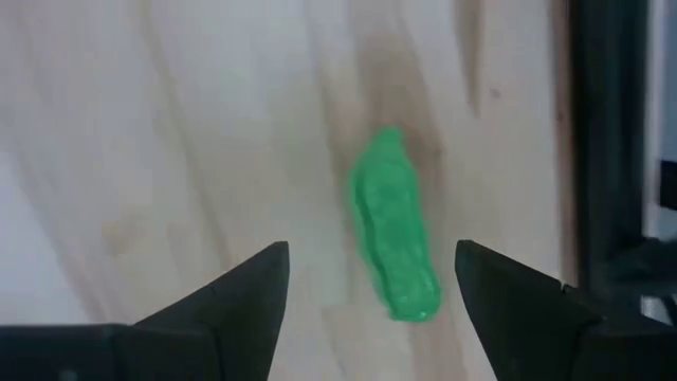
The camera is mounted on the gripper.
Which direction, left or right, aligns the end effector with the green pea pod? right
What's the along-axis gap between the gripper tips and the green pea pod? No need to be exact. 4 centimetres
